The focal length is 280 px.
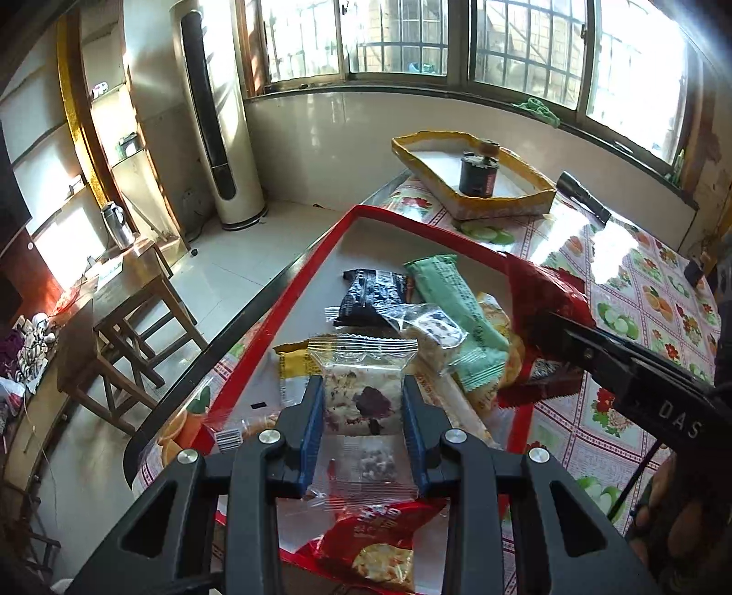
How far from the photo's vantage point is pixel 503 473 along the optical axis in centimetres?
6.1

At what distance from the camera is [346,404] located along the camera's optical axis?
0.362ft

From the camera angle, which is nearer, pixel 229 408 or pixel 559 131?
pixel 229 408

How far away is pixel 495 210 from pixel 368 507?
36.2 cm

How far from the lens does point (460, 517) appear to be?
4.8 centimetres

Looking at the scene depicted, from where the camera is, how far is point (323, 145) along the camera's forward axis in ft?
4.86

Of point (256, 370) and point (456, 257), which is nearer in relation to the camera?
point (256, 370)

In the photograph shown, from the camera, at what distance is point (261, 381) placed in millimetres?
192

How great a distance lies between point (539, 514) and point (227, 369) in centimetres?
23.7

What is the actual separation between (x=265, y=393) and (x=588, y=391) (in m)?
0.31

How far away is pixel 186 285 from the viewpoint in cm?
146.6

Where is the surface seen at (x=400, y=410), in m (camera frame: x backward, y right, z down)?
(-0.112, 0.016, 0.042)

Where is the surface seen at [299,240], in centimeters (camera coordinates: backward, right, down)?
(-167.6, -38.8, -43.0)

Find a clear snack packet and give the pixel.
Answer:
(359,394)

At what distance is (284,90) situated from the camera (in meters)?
1.35

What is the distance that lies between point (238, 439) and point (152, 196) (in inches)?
76.63

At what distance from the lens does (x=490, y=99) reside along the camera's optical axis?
35.65 inches
